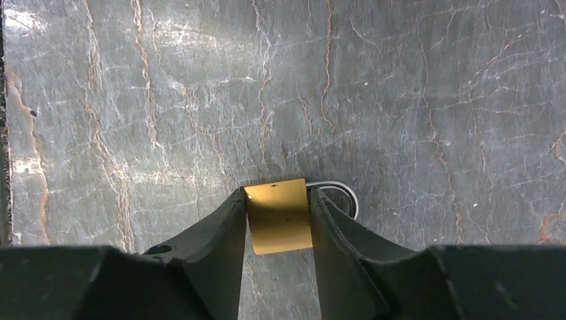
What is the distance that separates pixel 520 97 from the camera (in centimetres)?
15.0

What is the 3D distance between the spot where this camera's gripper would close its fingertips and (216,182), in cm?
3.4

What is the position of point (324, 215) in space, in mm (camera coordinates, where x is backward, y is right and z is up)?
(-105, 16, -20)

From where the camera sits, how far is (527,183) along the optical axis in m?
0.16

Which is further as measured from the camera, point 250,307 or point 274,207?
point 250,307

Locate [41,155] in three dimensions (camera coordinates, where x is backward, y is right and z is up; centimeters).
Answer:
(-14.9, -12.5, 0.3)

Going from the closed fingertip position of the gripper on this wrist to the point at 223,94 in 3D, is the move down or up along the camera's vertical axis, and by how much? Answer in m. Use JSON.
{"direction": "up", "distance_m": 0.051}

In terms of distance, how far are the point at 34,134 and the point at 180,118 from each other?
76mm

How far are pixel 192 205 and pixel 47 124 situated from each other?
84mm

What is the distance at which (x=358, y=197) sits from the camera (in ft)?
0.52

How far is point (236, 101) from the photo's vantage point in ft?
0.48

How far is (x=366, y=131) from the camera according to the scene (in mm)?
151

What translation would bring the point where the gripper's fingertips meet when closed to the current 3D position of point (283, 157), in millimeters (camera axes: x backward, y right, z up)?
(-3, 2, 19)

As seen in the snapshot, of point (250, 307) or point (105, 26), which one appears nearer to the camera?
point (105, 26)

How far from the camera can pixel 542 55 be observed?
14.7cm

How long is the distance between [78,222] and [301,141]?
0.422 ft

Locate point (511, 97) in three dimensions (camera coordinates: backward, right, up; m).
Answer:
(-0.150, 0.121, 0.034)

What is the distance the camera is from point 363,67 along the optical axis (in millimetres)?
145

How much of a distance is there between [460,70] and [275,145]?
0.337ft

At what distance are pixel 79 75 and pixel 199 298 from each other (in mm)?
137

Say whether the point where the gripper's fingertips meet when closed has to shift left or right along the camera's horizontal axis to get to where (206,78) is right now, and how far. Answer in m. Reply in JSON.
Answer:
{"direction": "left", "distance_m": 0.037}

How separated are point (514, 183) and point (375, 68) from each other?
0.10 m

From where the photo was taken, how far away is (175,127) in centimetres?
14.8

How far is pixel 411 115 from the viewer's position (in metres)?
0.15
